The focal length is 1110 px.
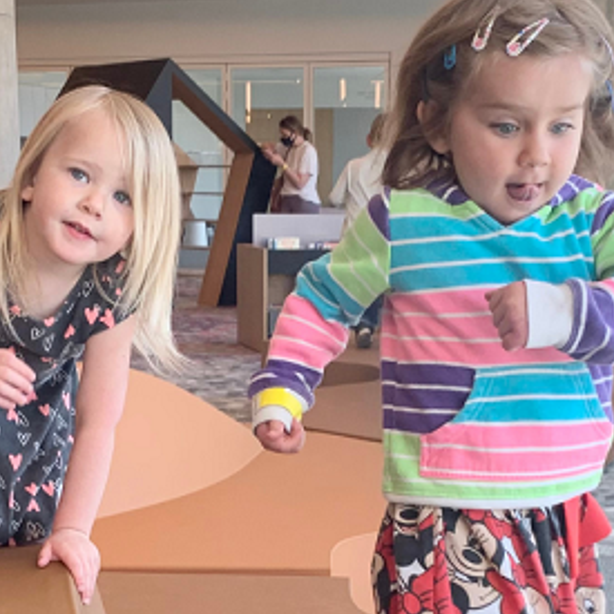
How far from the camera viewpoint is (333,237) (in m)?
8.19

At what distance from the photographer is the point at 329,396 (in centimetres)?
405

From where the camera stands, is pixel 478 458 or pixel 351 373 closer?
pixel 478 458

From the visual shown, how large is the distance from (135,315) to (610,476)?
11.7 ft

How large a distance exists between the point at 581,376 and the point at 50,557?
2.31ft

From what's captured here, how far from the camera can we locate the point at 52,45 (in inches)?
617

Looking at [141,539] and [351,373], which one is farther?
[351,373]

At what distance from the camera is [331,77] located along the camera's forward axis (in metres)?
15.3

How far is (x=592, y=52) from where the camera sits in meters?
1.29

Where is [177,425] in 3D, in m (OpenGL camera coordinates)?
(-0.37, -0.34, -3.15)

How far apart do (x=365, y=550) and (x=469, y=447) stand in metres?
1.37

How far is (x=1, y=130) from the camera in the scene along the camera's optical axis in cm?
799

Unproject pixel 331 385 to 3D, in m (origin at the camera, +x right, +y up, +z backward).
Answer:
(0.10, -0.31, -4.38)

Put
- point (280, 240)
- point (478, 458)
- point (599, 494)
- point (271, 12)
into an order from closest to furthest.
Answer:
point (478, 458) < point (599, 494) < point (280, 240) < point (271, 12)

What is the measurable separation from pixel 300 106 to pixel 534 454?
1441cm

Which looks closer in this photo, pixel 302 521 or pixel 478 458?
pixel 478 458

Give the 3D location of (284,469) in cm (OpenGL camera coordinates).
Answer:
(-6, -47, -314)

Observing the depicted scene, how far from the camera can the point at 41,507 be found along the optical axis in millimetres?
1680

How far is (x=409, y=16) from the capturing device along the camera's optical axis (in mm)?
14818

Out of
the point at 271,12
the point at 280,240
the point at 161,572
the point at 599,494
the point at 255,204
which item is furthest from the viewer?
the point at 271,12

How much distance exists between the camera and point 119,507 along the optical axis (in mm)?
2882

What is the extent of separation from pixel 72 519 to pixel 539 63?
82 cm

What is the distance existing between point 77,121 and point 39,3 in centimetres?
1476
